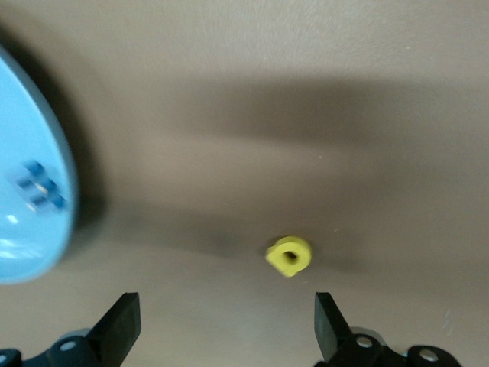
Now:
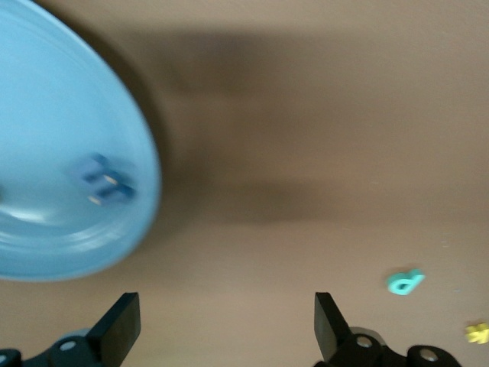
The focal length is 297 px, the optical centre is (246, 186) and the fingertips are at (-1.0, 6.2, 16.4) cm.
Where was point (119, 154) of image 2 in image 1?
[55, 164]
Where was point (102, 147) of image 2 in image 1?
[41, 157]
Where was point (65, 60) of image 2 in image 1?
out of view
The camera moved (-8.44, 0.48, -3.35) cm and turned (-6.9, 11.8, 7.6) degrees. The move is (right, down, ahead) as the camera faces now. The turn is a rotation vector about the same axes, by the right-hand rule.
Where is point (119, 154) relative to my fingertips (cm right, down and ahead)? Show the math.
Match in image 1: (55, 164)
Lens distortion: small
With the camera's turn undone = (55, 164) rotated by (6.9, -11.8, -7.6) degrees = (-54, 155)
Disparity in x = -54 − 119 = -173 px
Pixels from centre = -54 − 246 = -300 px
Depth = (focal length × move right − pixels from centre × move ahead) / disparity = (297 × (-8.44) − (-300) × (-3.35)) / (-173) = (-2506.68 − 1005) / (-173) = -3511.68 / (-173) = 20.3 cm
Right of the camera ≈ -8.8 cm
Down from the camera ≈ -2.3 cm
Offset = (right, down, depth) − fingertips = (-8.8, -2.3, 20.3) − (-1.0, 6.2, 16.4) = (-7.8, -8.5, 3.9) cm
Between the fingers? no
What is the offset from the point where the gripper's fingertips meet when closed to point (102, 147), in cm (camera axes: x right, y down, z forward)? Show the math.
Match in image 1: (41, 157)
Lens distortion: small
With the camera's turn undone = (41, 157) rotated by (6.9, -11.8, -7.6) degrees = (-76, 149)
Disparity in x = -76 − 102 = -178 px
Pixels from centre = -76 − 246 = -322 px
Depth = (focal length × move right − pixels from centre × move ahead) / disparity = (297 × (-8.44) − (-322) × (-3.35)) / (-178) = (-2506.68 − 1078.7) / (-178) = -3585.38 / (-178) = 20.1 cm
Right of the camera = (x − centre x) × depth / focal length = (102 − 246) × 20.1 / 297 = -9.7 cm
Down from the camera = (y − centre y) × depth / focal length = (147 − 186) × 20.1 / 297 = -2.6 cm
Offset = (right, down, depth) − fingertips = (-9.7, -2.6, 20.1) − (-1.0, 6.2, 16.4) = (-8.7, -8.8, 3.7) cm
Between the fingers? no
